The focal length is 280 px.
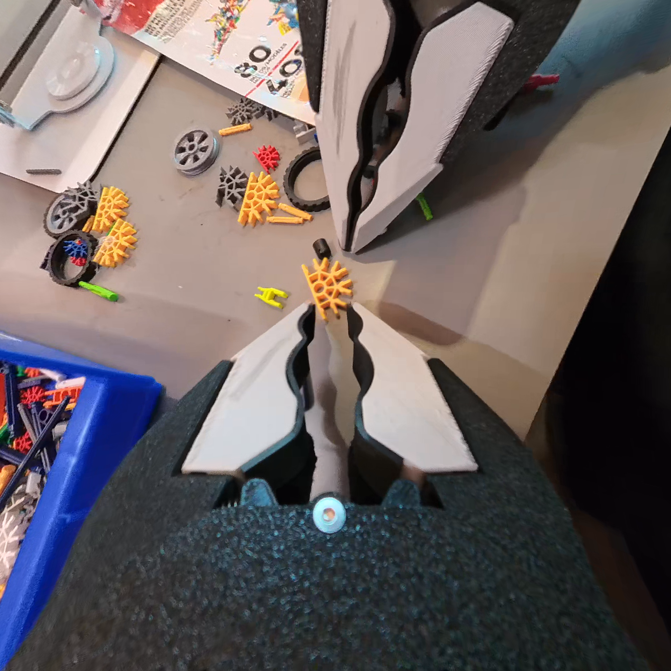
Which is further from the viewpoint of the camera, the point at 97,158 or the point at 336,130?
the point at 97,158

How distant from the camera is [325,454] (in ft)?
0.489

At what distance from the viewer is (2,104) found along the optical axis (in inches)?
10.03

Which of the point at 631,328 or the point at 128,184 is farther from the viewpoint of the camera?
the point at 128,184

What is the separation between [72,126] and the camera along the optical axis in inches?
10.14

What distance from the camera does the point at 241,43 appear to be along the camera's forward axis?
0.224 meters

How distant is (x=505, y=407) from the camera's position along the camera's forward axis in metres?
0.133

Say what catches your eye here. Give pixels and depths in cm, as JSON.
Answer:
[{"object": "grey tabletop", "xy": [188, 326], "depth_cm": 18.7}, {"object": "orange plastic fan-shaped connector", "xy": [327, 288], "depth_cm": 16.2}]

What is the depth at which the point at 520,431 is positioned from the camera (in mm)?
130

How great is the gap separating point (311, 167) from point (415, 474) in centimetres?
19.4

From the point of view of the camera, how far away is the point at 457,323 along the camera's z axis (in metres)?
0.147

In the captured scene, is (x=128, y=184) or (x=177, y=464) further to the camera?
(x=128, y=184)

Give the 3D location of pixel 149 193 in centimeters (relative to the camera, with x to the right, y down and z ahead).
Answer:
(-14.7, -11.2, 22.1)

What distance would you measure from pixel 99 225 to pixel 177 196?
0.069 metres

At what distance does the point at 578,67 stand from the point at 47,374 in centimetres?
38.2

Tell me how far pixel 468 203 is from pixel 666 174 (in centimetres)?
9.0

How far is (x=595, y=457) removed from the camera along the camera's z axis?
13.0cm

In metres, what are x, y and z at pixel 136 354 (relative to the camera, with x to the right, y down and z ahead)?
(-0.136, 0.013, 0.192)
